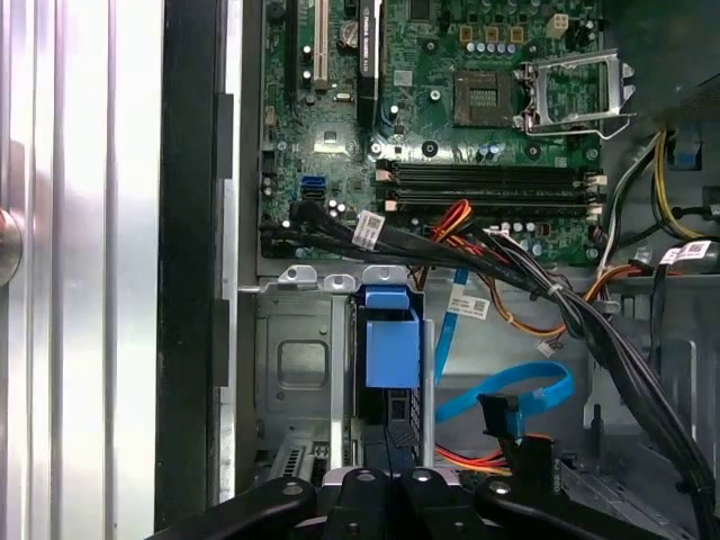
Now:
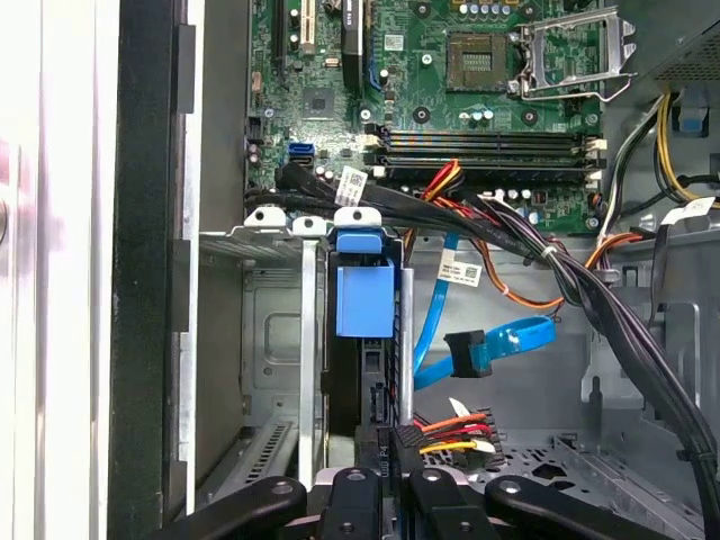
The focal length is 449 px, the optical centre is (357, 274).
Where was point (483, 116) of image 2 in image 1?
[489, 150]
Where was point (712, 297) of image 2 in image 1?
[709, 337]
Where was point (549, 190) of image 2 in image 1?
[552, 222]
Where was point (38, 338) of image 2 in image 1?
[53, 364]
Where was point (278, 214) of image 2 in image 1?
[310, 272]
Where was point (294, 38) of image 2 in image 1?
[307, 74]
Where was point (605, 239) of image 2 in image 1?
[605, 270]
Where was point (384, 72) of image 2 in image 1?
[394, 108]
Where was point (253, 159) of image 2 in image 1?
[267, 192]
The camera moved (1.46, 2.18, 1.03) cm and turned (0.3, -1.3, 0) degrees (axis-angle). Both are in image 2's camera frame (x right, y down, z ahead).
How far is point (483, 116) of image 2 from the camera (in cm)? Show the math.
Same point in image 1: (489, 150)
Lens distortion: small
With the camera's turn undone = (489, 150) rotated by (-0.3, 1.3, 0) degrees = (500, 152)
Disparity in y = 152 − 116 = 36 px
Pixels from centre = 152 − 274 = -122 px
Depth = (focal length × move down − pixels from centre × move ahead) ÷ disparity = (449 × 2.18 − (-122) × 1.03) ÷ 36 = (978.82 − (-125.66)) ÷ 36 = 1104.48 ÷ 36 = 30.7 cm
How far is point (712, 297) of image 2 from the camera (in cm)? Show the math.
Same point in image 1: (709, 337)
Lens distortion: small
With the camera's turn undone = (709, 337) rotated by (-0.3, 1.3, 0) degrees = (726, 341)
Disparity in y = 341 − 297 = 44 px
Pixels from centre = 341 − 274 = 67 px
Depth = (focal length × move down − pixels from centre × move ahead) ÷ disparity = (449 × 2.18 − 67 × 1.03) ÷ 44 = (978.82 − 69.01) ÷ 44 = 909.81 ÷ 44 = 20.7 cm
